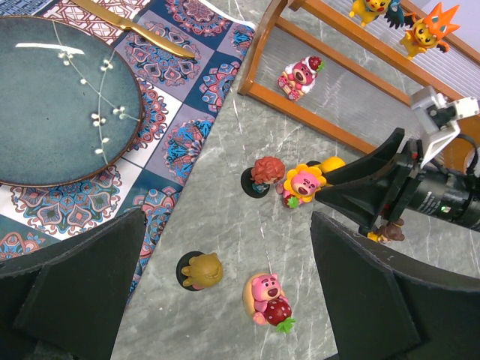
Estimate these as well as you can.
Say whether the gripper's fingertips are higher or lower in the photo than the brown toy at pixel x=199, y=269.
In the photo, the gripper's fingertips appear higher than the brown toy at pixel x=199, y=269.
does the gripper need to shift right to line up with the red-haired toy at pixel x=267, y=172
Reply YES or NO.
YES
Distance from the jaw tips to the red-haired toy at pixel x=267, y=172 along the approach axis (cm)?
Along where the gripper points, the separation between its tips and the red-haired toy at pixel x=267, y=172 is 17.2 cm.
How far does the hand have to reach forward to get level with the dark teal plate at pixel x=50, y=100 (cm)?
The approach depth from the fingertips to the dark teal plate is about 20.8 cm.
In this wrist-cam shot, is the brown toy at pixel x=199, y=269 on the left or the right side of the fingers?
For alignment with the brown toy at pixel x=199, y=269, the direction of travel is left.
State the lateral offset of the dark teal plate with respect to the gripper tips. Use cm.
To be in line with the dark teal plate, the fingertips should slide 21.9 cm left.
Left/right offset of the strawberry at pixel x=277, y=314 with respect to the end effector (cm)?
The TCP must translate sideways to align with the strawberry at pixel x=277, y=314, by 5.0 cm right.
